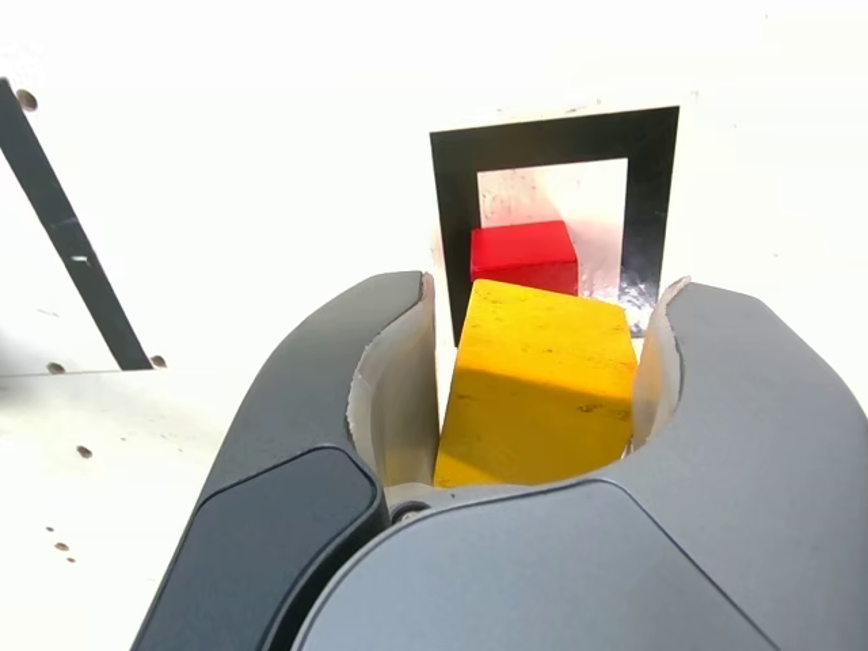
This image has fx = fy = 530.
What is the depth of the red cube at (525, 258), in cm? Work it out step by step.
Real span ≈ 4.0 cm
Edges: (471, 258), (577, 258)
Span in the image = 577 − 471 = 106 px
Distance = focal length × real span / span in the image = 530 × 4.0 / 106 = 20.0 cm
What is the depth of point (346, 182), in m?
0.228
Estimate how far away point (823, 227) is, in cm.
22.2
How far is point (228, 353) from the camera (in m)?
0.283
